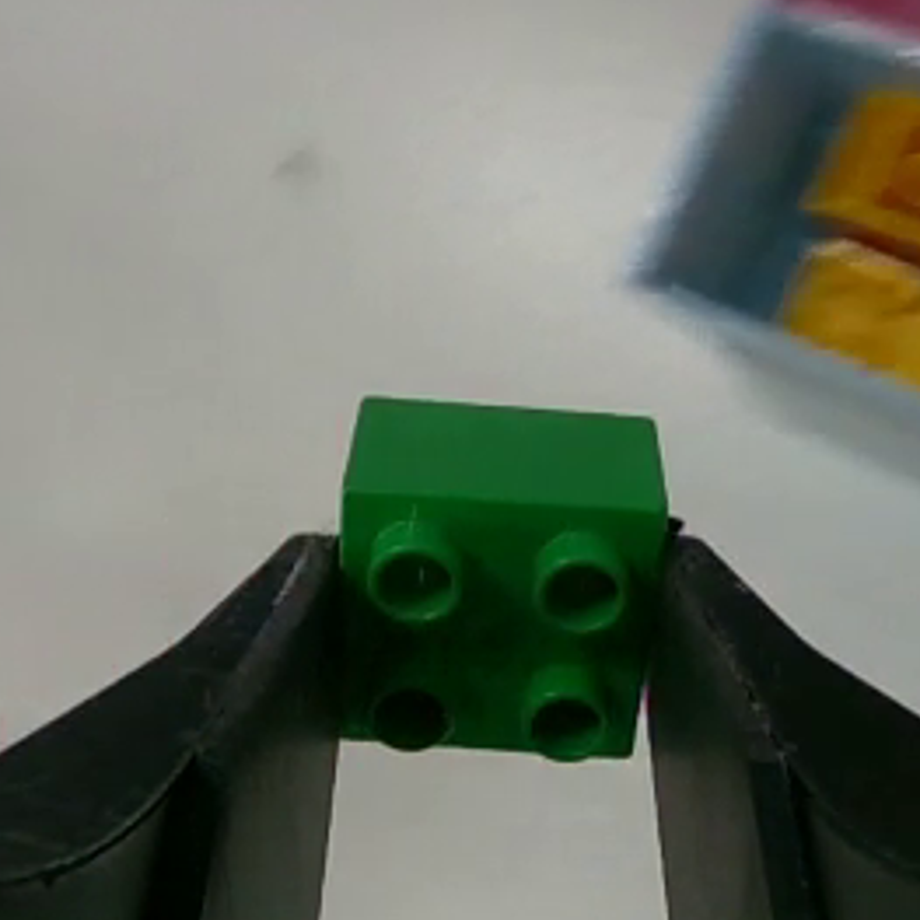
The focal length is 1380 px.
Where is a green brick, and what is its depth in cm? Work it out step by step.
Pixel: (498, 526)
Edge pixels: (487, 746), (512, 411)
Span in pixels = √((512 - 487)² + (746 - 411)²) = 336 px
Actual span ≈ 3.4 cm
Depth = focal length × actual span / span in pixels = 1380 × 3.4 / 336 = 14.0 cm
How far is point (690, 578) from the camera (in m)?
0.126
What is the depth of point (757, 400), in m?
0.380
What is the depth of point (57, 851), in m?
0.067
